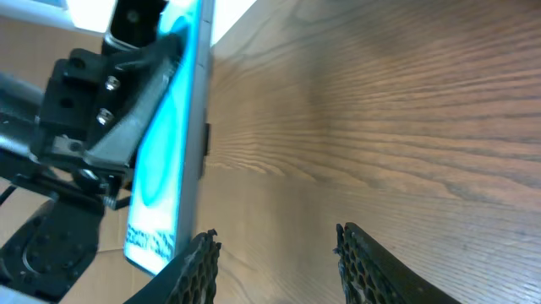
Compared with the jaws, is the phone at (173, 143) on the left or the right? Tell me briefly.
Pretty sure it's left.
From the gripper's perspective, how far above or below its aim is the phone at (173, 143) (inches)? Tell me briefly.
Looks like 1.1 inches up.
